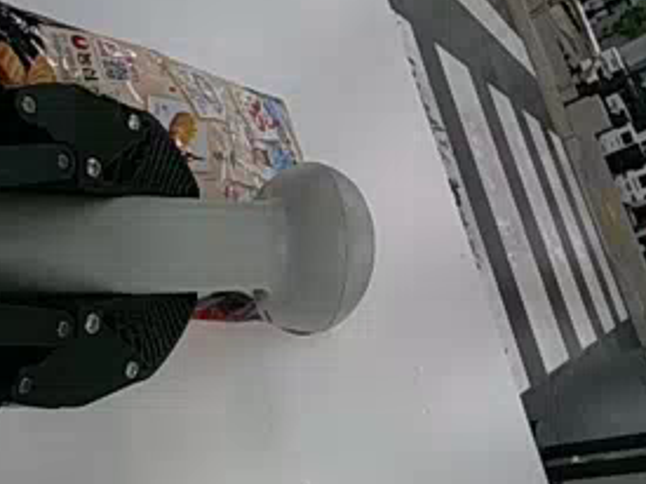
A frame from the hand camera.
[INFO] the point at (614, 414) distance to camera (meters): 3.7
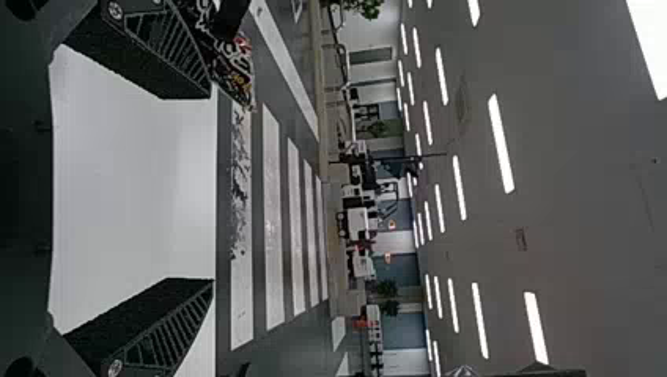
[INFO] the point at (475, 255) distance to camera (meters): 5.9
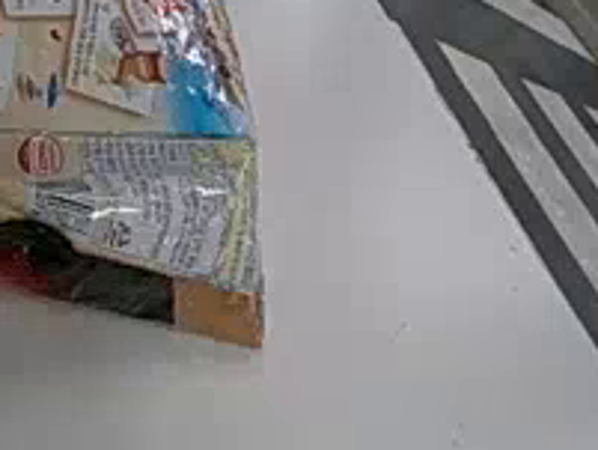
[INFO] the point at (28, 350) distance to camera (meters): 0.2
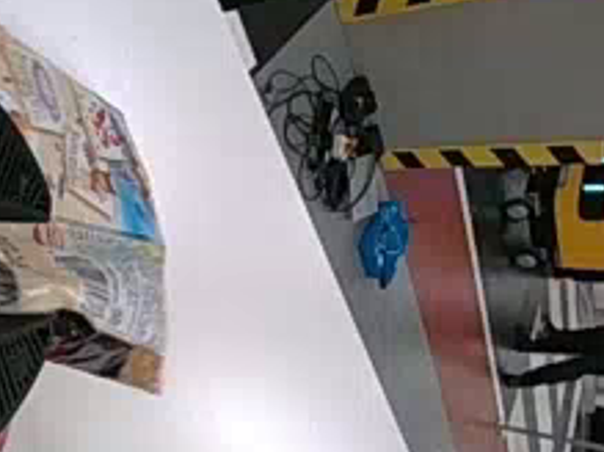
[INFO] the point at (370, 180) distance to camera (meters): 2.3
